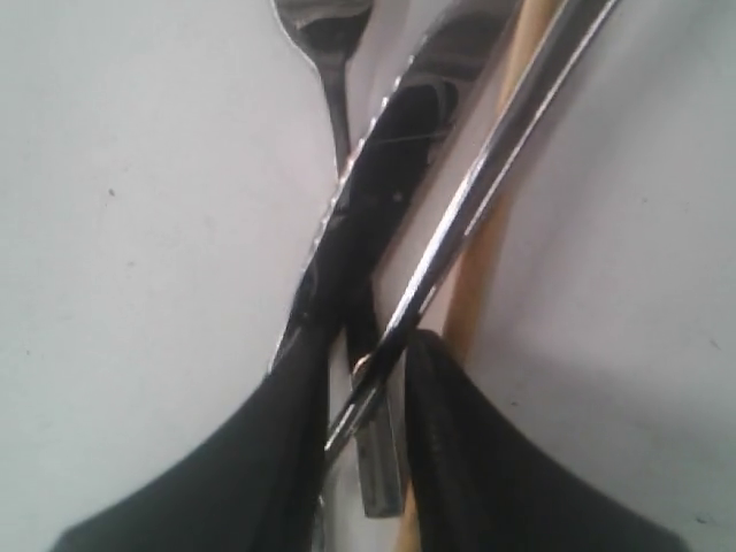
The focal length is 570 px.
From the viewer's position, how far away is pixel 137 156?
143 mm

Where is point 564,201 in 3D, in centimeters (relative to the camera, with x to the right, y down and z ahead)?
(4.5, -1.1, 13.0)

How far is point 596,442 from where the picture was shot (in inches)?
5.32

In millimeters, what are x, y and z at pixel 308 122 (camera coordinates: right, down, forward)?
(-14, -31, 134)

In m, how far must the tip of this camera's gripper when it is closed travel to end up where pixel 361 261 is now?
0.032

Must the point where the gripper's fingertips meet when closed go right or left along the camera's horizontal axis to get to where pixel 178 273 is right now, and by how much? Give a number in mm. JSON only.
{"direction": "left", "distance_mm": 47}

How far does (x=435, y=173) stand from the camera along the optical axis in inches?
5.01

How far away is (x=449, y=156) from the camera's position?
0.414 feet

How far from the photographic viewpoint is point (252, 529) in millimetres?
61

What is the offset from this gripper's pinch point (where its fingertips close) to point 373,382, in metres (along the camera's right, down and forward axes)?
(0.002, -0.001, 0.014)

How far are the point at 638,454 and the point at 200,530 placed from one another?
0.366ft

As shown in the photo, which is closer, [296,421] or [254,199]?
[296,421]

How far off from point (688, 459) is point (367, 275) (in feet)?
0.284

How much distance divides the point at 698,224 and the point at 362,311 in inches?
3.08

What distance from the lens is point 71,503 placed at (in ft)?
0.514

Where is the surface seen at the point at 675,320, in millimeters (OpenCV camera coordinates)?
(71, 16, 131)

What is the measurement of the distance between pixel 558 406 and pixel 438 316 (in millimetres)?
35

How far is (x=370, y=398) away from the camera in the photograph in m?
0.135

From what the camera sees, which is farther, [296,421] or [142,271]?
[142,271]

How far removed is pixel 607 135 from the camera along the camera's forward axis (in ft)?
0.419

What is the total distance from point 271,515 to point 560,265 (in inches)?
3.57

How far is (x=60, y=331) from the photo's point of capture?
0.152 meters

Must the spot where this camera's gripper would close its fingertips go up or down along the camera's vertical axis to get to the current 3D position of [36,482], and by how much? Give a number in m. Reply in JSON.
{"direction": "down", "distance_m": 0.032}

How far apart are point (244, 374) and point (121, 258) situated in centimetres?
4.4
